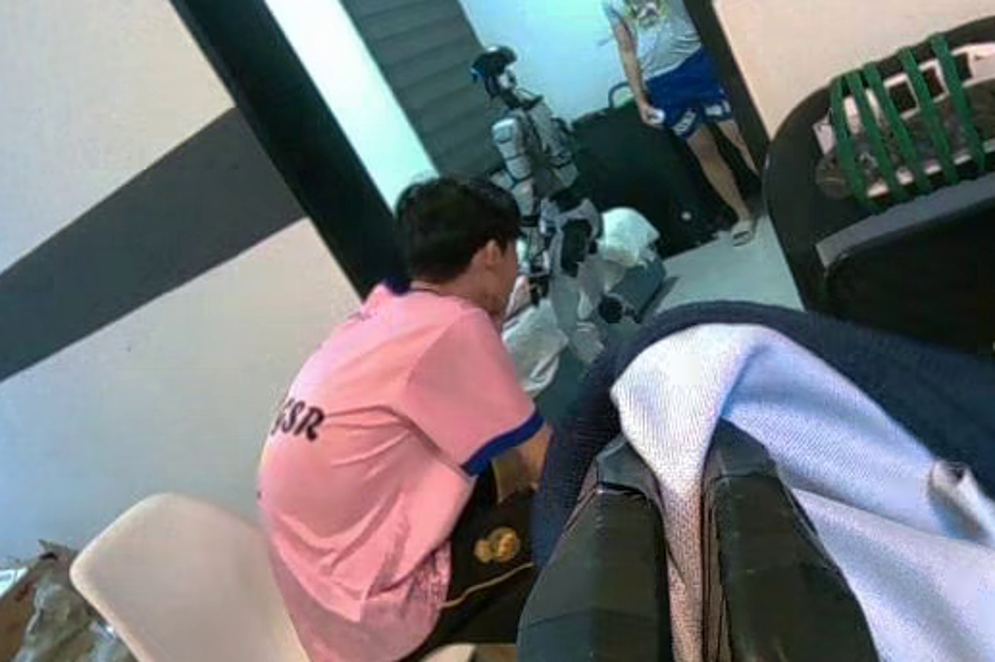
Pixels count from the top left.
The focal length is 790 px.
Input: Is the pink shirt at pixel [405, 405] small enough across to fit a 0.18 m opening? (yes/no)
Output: no
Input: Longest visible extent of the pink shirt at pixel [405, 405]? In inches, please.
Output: The maximum extent of the pink shirt at pixel [405, 405] is roughly 19.1 in.
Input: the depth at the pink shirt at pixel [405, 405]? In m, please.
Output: Measured from the camera, the pink shirt at pixel [405, 405] is 1.008 m away.
